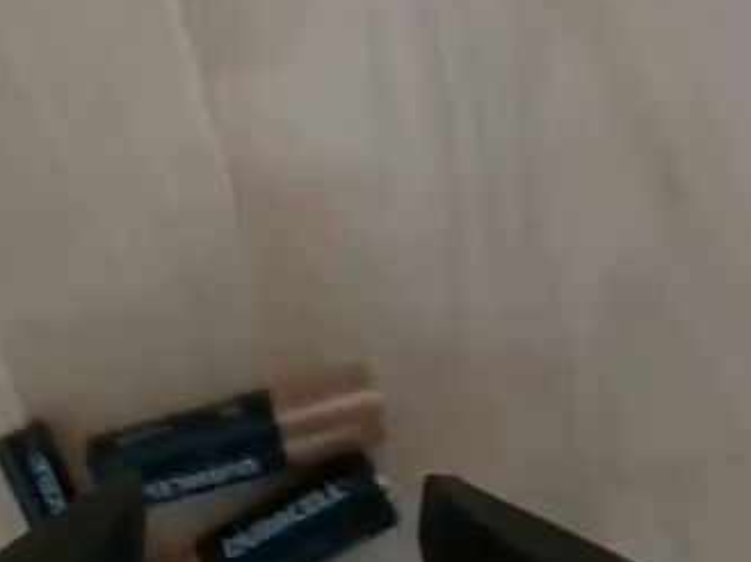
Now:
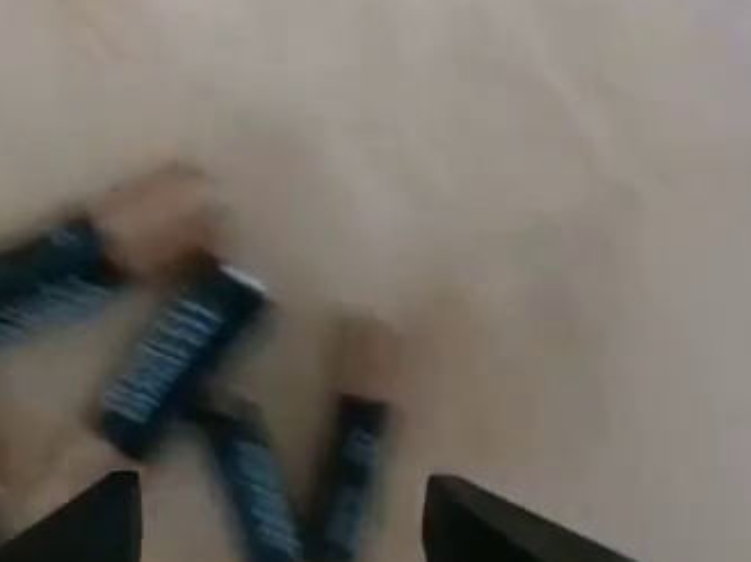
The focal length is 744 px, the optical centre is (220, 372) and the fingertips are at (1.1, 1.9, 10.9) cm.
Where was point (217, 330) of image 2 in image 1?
[335, 503]
